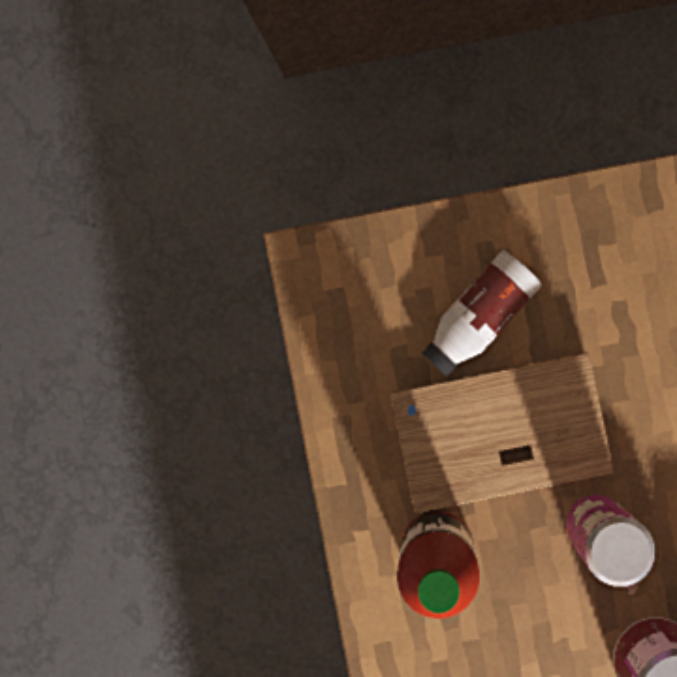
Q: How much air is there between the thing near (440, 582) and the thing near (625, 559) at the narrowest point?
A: 8.2cm
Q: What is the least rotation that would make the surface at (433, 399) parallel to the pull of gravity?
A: 90°
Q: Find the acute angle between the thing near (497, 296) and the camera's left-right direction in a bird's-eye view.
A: 48°
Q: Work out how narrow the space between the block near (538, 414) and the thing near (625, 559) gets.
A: 1.8cm
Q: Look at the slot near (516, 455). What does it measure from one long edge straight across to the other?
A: 1.3cm
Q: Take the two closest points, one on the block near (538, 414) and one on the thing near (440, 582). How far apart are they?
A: 0.5cm
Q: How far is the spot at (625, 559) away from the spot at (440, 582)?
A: 14.8cm
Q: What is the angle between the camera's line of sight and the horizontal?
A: 85°
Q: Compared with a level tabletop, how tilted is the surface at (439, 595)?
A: 0°
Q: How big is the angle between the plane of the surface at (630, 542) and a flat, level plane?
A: 0°
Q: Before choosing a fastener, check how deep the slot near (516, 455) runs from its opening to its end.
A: 2.4cm
